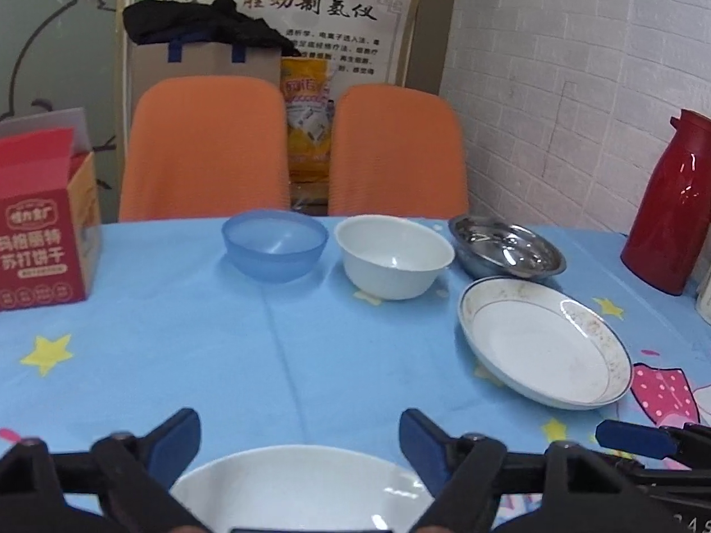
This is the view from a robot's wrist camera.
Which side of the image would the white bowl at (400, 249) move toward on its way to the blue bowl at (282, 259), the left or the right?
Left.
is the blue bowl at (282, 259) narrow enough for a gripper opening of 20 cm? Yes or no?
Yes.
